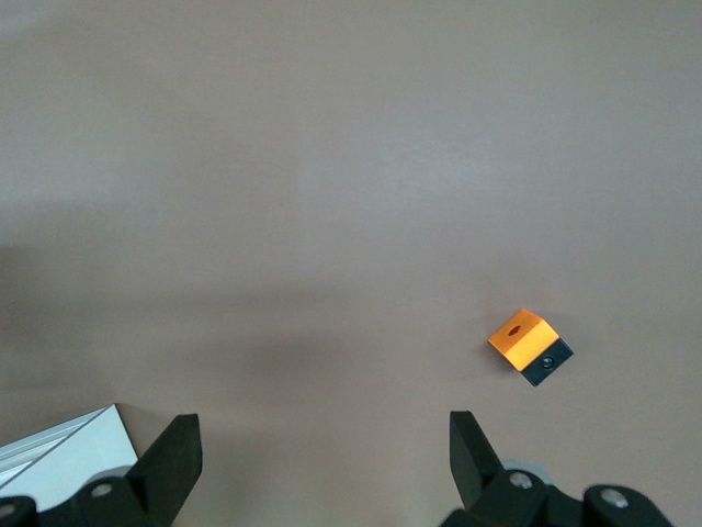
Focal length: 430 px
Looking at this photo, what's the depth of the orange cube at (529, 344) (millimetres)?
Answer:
569 millimetres
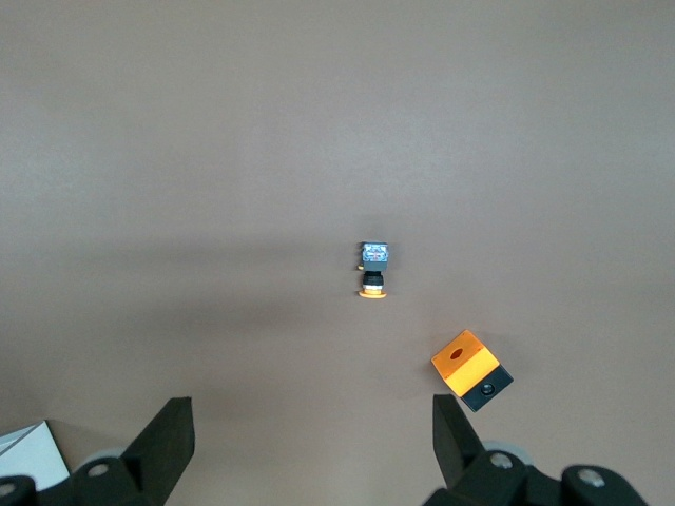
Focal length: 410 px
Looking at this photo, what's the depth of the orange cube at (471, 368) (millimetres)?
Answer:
543 millimetres
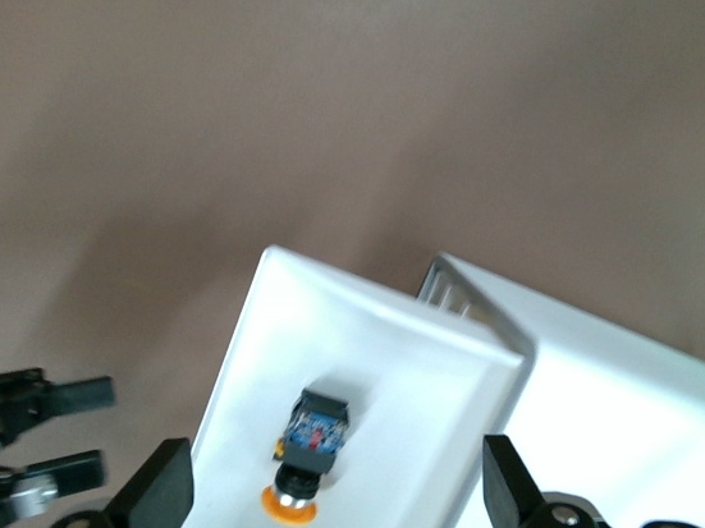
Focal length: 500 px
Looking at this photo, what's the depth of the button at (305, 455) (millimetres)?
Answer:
313 millimetres
